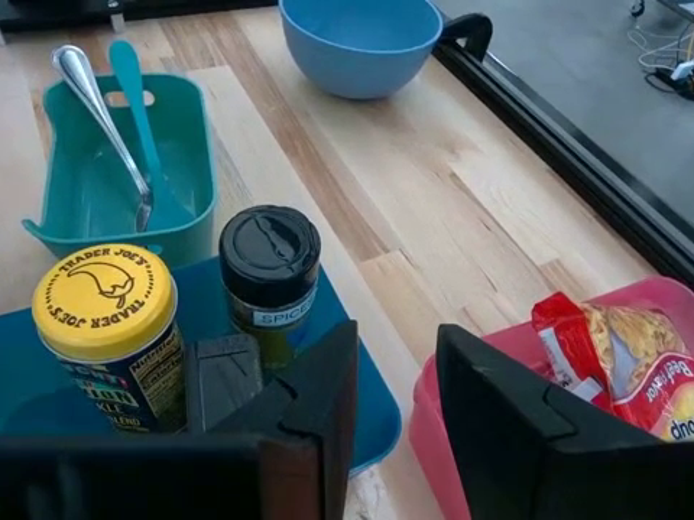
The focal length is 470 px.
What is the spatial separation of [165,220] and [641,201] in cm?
38.7

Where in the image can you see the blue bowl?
[359,45]

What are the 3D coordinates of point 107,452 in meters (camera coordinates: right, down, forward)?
(-0.017, 0.014, 0.034)

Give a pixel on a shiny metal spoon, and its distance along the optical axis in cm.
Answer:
(97, 107), 32.6 cm

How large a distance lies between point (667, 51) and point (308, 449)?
3344mm

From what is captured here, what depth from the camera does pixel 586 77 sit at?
2.34 meters

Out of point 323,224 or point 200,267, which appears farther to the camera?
point 323,224

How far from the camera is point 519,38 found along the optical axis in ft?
8.24

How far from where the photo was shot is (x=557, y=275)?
358 mm

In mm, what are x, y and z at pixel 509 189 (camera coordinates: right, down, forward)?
(143, -62, 411)

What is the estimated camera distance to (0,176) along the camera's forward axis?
347 millimetres

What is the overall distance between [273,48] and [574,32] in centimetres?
275.9

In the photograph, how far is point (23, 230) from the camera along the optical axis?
0.32m

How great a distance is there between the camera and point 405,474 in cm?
25.7

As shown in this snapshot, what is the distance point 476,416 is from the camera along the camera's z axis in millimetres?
79

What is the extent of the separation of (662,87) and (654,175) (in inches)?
31.34

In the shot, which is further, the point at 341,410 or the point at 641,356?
the point at 641,356

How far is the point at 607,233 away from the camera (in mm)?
393

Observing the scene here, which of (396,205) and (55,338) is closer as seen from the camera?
(55,338)
